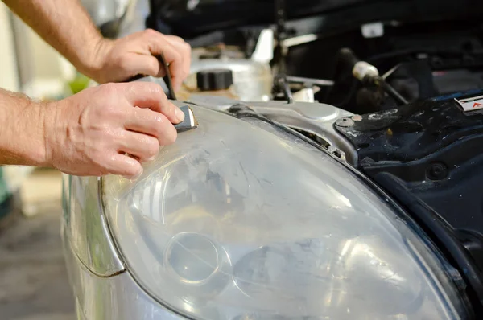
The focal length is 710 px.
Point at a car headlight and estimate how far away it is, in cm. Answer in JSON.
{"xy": [270, 232], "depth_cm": 85.9}
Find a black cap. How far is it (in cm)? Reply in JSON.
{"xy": [214, 80], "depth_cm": 131.0}
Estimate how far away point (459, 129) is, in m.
0.918
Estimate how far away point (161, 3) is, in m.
1.622
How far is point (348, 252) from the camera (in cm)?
85.0
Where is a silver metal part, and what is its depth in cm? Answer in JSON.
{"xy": [295, 117], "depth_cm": 99.7}
